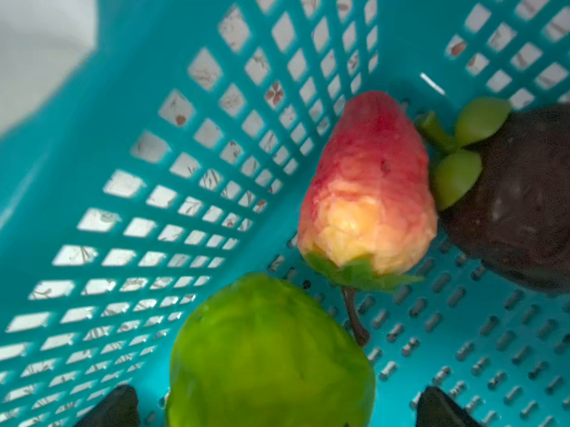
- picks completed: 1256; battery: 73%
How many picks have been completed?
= 1256 picks
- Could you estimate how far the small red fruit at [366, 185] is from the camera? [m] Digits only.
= 0.089
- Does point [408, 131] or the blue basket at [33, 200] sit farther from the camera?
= point [408, 131]
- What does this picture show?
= It shows a close view of three fruit-like objects inside a plastic basket with many holes.
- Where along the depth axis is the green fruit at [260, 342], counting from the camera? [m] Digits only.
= 0.088
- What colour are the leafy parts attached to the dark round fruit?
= Green
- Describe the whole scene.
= A teal plastic basket with perforated sides and base holds three fruit-like items: a glossy green one, a red and yellow one with a stem, and a dark round one with green leafy parts on top. Dark tips, likely from a gripper, show at the bottom edge, and something pale fills the upper left corner.
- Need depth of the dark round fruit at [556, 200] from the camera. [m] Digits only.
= 0.088
